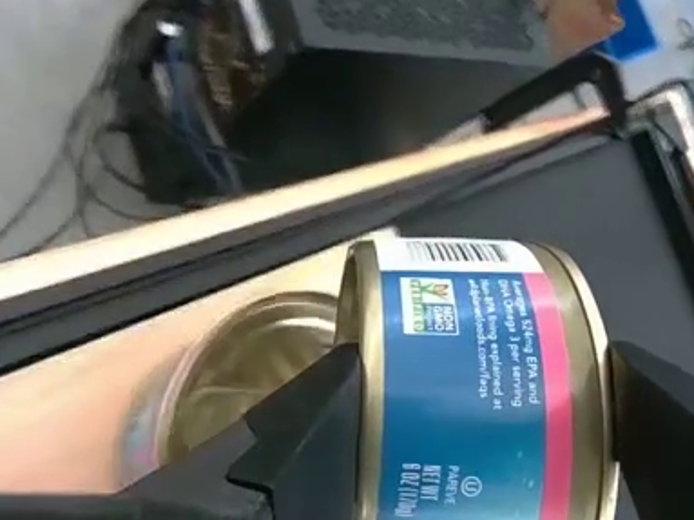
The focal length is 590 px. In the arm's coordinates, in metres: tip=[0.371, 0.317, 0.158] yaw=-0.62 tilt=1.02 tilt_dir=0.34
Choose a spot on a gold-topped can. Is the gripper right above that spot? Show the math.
Gold-topped can: pixel (232, 377)
Going straight down, the gripper lands at: (479, 375)
Offset right in the picture ≈ -0.014 m
Offset up in the picture ≈ 0.011 m
Picture right, in the arm's axes = (cos(yaw), sin(yaw)) = (cos(-0.62), sin(-0.62)) = (0.814, -0.581)
Picture up, in the arm's axes = (-sin(yaw), cos(yaw)) = (0.581, 0.814)
Move = offset right × picture right + offset up × picture up = -0.014 × (0.814, -0.581) + 0.011 × (0.581, 0.814) = (-0.005, 0.017) m
Target = tip + move = (0.371, 0.317) + (-0.005, 0.017) = (0.366, 0.334) m
Length of the move = √((-0.005)² + 0.017²) = 0.018 m
Lined up (within 0.02 m)? 0.018 < 0.02, so yes
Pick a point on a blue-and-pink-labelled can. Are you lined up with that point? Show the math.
Blue-and-pink-labelled can: pixel (473, 415)
Going straight down, the gripper lands at: (479, 375)
Offset right in the picture ≈ -0.011 m
Offset up in the picture ≈ -0.010 m
Picture right, in the arm's axes = (cos(yaw), sin(yaw)) = (cos(-0.62), sin(-0.62)) = (0.814, -0.581)
Picture up, in the arm's axes = (-sin(yaw), cos(yaw)) = (0.581, 0.814)
Move = offset right × picture right + offset up × picture up = -0.011 × (0.814, -0.581) + (-0.010) × (0.581, 0.814) = (-0.015, -0.002) m
Target = tip + move = (0.371, 0.317) + (-0.015, -0.002) = (0.356, 0.315) m
Length of the move = √((-0.015)² + (-0.002)²) = 0.015 m
Lined up (within 0.02 m)? 0.015 < 0.02, so yes
